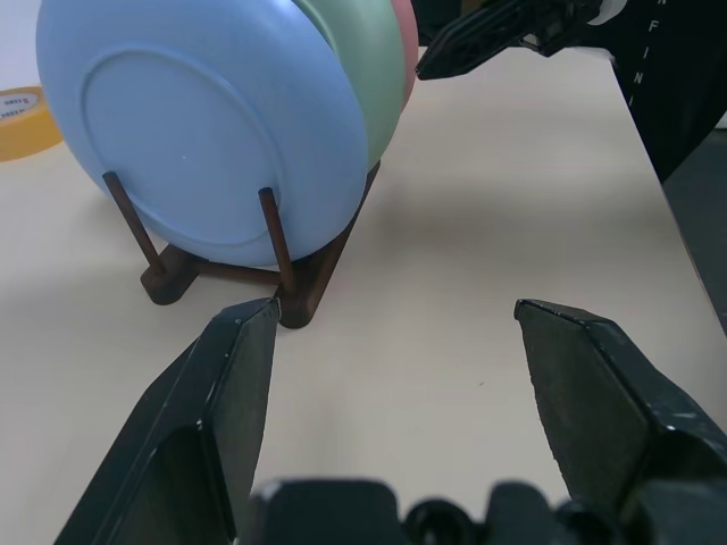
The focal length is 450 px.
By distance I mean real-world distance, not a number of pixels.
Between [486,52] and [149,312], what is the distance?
0.262 m

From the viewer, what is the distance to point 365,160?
0.228 meters

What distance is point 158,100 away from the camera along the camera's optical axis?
0.655ft

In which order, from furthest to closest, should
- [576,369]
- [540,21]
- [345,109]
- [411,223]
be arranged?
[411,223]
[540,21]
[345,109]
[576,369]

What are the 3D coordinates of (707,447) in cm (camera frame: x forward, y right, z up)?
(5.8, 4.5, -2.2)

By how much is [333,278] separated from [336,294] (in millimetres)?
14

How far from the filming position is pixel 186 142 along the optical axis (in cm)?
21.3

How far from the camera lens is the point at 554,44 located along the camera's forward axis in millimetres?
264

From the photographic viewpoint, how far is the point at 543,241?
308 millimetres

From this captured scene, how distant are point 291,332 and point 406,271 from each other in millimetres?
84

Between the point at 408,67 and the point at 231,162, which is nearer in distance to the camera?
the point at 231,162

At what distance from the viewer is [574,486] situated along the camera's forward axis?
3.04 inches

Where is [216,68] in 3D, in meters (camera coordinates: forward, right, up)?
(0.182, -0.060, 0.085)

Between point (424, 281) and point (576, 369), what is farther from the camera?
point (424, 281)

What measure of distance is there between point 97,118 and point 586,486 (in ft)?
0.807

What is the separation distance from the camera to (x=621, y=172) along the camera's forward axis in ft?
1.203

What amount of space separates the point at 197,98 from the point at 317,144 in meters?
0.055

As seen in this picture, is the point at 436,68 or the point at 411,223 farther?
the point at 411,223

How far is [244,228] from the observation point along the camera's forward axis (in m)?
0.246

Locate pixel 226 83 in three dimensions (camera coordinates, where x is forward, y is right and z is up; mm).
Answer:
(185, -57, 80)

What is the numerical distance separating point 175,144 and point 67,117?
0.057 m

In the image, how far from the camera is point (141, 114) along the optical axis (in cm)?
20.8

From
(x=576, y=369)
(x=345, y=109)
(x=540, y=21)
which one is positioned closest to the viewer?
(x=576, y=369)
